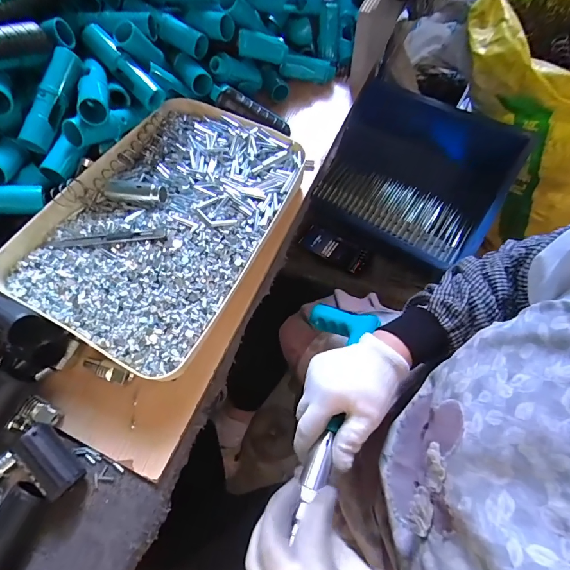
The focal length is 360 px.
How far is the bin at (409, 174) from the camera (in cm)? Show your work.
Edges: (341, 129), (500, 209)
Physical span across the view: about 33.2 cm
Span in pixels = sqrt((500 - 341)^2 + (209 - 129)^2) = 178 px
Distance = focal length * physical span / span in pixels = 360 * 33.2 / 178 = 67.1 cm
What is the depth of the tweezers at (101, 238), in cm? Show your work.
Edges: (50, 244), (166, 233)
Physical span across the view: about 12.4 cm
Span in pixels = sqrt((166 - 50)^2 + (244 - 233)^2) = 117 px
Distance = focal length * physical span / span in pixels = 360 * 12.4 / 117 = 38.2 cm
